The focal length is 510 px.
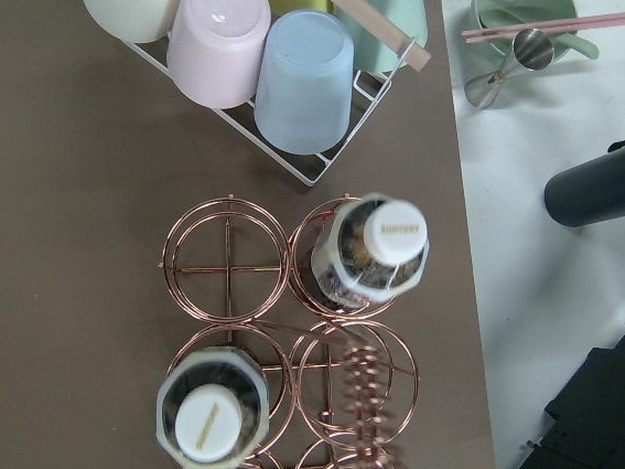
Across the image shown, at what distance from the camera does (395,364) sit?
0.477 meters

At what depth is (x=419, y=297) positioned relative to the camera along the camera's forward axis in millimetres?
489

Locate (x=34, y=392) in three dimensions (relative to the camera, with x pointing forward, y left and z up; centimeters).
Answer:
(42.5, 23.0, -13.1)

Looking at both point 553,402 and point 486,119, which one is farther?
point 486,119

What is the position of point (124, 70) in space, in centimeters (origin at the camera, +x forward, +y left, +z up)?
(47.4, 17.4, 15.2)

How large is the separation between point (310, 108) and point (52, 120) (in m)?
0.252

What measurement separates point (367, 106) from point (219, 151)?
0.149m

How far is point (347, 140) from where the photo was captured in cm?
48.9

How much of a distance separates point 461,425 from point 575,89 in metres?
0.458

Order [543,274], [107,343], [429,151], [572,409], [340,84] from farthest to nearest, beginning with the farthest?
[543,274] → [572,409] → [429,151] → [107,343] → [340,84]

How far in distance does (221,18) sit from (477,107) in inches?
16.12

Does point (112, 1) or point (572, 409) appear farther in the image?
point (572, 409)

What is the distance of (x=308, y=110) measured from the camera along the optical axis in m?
0.358

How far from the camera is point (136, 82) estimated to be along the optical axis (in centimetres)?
47.5

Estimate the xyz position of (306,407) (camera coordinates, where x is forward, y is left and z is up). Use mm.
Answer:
(460, 5, -155)

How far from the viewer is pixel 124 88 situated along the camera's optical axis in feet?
1.549

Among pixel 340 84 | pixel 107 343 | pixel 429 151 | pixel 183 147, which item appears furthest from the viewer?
pixel 429 151

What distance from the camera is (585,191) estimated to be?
1.863 ft

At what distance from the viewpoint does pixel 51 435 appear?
422mm

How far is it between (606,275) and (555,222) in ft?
0.305

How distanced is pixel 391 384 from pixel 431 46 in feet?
1.110

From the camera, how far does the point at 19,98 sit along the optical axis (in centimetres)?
45.5
